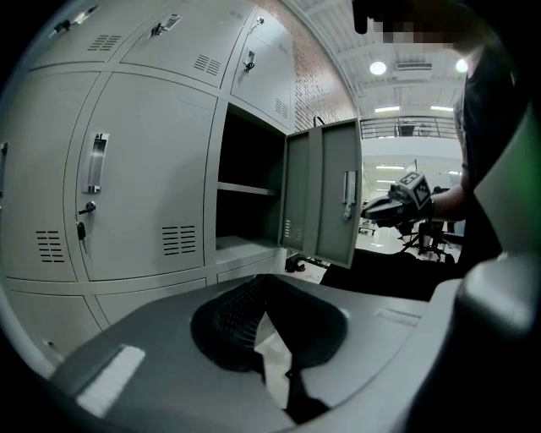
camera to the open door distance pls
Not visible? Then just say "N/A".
35.2 cm

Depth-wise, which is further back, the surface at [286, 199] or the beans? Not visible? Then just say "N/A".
N/A

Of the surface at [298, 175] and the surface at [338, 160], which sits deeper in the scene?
the surface at [298, 175]

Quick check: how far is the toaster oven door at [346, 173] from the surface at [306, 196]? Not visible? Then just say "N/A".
N/A

